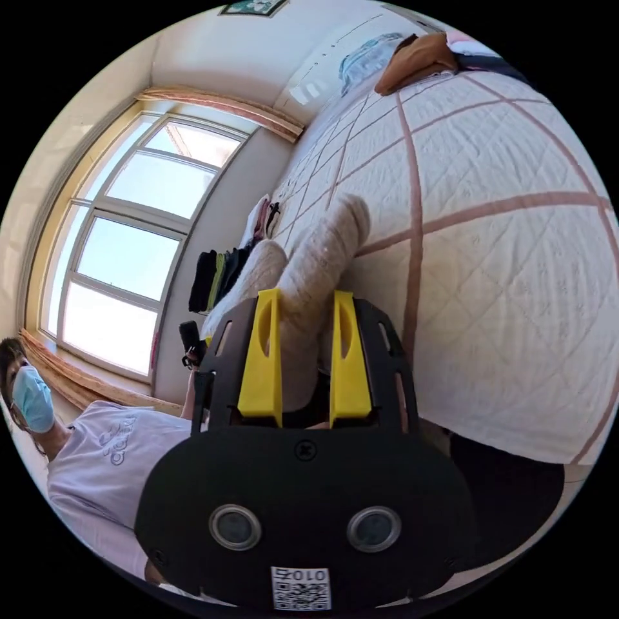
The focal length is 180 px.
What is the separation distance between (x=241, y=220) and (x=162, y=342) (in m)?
1.288

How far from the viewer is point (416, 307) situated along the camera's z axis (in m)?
0.140

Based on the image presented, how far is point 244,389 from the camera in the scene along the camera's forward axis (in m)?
0.066

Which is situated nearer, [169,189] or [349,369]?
[349,369]

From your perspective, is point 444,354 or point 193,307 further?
point 193,307

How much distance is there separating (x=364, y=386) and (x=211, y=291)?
3.760 feet

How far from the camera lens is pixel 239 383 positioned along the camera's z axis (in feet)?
0.222

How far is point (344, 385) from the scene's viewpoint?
2.70 inches

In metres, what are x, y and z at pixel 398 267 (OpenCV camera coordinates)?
(0.086, -0.048, 0.163)

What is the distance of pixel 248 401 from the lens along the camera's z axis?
6.3cm

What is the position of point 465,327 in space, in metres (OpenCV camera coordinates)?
(0.109, 0.008, 0.101)

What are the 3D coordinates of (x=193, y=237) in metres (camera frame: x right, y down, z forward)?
(-1.016, -0.687, 1.299)

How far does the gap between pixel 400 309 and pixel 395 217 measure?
0.373ft

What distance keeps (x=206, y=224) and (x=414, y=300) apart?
174.7 centimetres

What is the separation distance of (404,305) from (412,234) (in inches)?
3.01

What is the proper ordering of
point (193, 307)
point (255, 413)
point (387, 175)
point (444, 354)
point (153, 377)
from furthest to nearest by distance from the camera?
point (153, 377) → point (193, 307) → point (387, 175) → point (444, 354) → point (255, 413)

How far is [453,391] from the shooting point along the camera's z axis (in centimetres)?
9.7

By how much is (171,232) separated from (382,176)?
1942 mm

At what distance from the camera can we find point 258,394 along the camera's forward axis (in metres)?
0.065

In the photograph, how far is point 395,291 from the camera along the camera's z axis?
0.161 metres

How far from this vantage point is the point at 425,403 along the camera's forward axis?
111mm

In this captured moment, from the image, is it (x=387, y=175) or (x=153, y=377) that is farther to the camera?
(x=153, y=377)

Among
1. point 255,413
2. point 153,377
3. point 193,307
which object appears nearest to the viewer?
point 255,413
